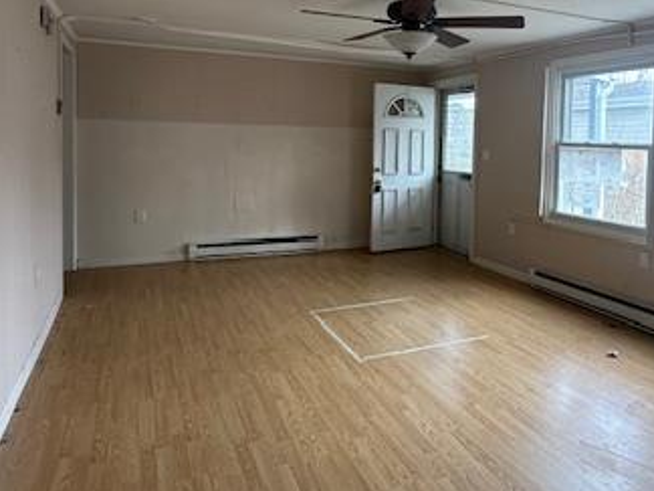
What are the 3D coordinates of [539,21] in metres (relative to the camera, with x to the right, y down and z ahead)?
(1.66, -1.75, 3.65)

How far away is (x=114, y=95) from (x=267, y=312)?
2874mm

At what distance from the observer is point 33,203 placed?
3284mm

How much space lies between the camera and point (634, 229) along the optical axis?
12.7 ft

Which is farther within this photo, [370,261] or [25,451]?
[370,261]

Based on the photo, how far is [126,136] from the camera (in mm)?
5534

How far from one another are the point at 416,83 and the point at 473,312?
3448 mm

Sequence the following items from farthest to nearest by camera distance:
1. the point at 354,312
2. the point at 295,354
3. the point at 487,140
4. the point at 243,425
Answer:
1. the point at 487,140
2. the point at 354,312
3. the point at 295,354
4. the point at 243,425

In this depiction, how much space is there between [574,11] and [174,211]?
4.41 meters

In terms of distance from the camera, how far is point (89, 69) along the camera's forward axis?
529cm

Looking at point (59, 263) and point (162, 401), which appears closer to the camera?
point (162, 401)

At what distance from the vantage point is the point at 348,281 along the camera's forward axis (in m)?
5.19

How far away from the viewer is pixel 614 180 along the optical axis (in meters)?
4.03

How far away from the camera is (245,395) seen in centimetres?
304

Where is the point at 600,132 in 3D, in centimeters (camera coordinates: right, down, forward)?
(237, -98, 413)

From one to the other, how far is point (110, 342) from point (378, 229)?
3.41 meters

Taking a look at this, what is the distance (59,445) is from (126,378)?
0.63 m

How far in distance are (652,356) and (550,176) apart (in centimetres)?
188

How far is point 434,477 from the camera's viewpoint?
7.54 feet

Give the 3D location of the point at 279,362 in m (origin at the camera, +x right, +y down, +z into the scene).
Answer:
(-0.26, 0.68, 3.42)

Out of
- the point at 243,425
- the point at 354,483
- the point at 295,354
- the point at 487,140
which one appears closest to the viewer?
the point at 354,483

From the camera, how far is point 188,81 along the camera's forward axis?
563cm

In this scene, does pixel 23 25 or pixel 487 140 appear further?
pixel 487 140
